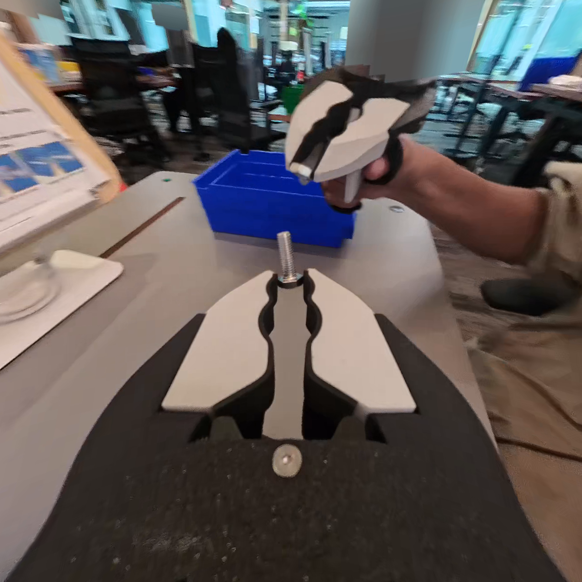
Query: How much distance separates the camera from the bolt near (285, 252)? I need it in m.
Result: About 0.129 metres.
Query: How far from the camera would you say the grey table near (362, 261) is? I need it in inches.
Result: Depth: 17.3 inches.
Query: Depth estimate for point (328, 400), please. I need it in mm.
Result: Approximately 68 millimetres.
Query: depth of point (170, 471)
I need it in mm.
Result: 47 millimetres.
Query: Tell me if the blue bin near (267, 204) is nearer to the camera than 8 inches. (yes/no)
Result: No
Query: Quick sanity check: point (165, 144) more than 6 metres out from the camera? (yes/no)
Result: No
